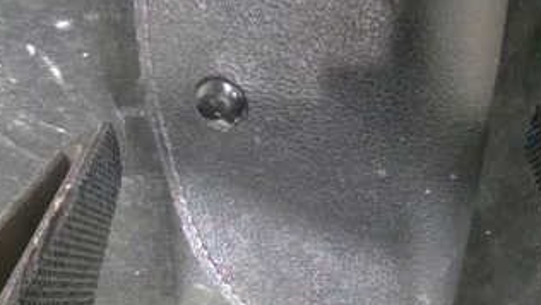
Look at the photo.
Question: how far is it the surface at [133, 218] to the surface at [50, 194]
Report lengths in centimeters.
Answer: 5.2 cm

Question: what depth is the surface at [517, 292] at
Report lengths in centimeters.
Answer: 16.1 cm

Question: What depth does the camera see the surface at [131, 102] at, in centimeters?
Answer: 13.1 cm

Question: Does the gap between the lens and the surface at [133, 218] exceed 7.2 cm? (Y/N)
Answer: Y

